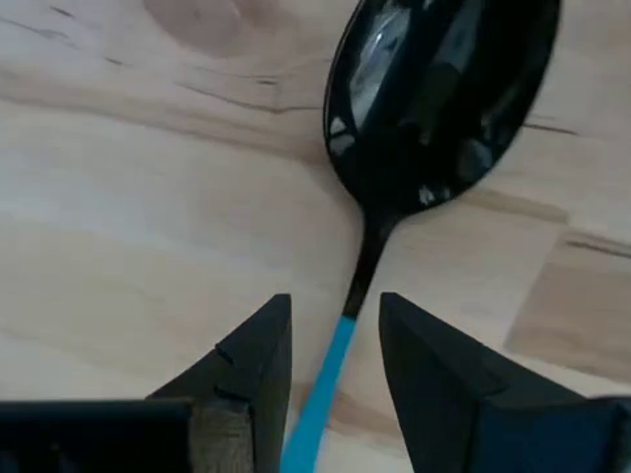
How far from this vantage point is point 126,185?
11.7 cm

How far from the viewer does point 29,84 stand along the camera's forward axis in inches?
4.29

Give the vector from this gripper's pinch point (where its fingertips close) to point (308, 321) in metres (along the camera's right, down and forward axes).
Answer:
(-0.009, 0.007, 0.019)

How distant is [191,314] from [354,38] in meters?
0.09

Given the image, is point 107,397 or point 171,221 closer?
point 171,221

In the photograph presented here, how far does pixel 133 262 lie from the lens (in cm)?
12.6

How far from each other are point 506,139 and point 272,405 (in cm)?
7.4

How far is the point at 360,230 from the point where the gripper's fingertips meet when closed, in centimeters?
2.2

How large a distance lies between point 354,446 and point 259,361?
0.316 ft

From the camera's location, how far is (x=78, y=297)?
5.25 inches

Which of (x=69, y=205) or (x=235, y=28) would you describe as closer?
(x=235, y=28)

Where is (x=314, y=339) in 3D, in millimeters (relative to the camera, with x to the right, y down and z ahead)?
(0, 32, 131)

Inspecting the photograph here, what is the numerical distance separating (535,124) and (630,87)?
0.02m

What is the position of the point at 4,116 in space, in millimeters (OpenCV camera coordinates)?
(-85, -33, 113)

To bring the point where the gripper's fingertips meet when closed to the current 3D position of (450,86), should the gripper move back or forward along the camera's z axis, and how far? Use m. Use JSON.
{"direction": "back", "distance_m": 0.019}

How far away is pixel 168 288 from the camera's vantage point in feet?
0.42

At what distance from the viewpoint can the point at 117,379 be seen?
0.14 meters

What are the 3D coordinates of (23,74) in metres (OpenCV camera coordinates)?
(-0.077, -0.042, 0.108)

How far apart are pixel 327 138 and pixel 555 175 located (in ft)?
0.18

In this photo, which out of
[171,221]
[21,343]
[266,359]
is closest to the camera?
[266,359]

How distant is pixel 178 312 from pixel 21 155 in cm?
6.3

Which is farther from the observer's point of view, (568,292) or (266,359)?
(568,292)

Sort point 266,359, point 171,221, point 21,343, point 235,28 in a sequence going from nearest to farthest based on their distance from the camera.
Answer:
point 266,359 → point 235,28 → point 171,221 → point 21,343

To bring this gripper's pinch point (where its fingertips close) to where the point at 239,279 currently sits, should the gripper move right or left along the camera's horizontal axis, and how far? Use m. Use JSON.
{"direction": "left", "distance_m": 0.029}

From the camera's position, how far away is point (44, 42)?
0.10m

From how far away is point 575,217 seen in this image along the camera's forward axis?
0.360 feet

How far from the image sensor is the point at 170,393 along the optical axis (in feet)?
0.19
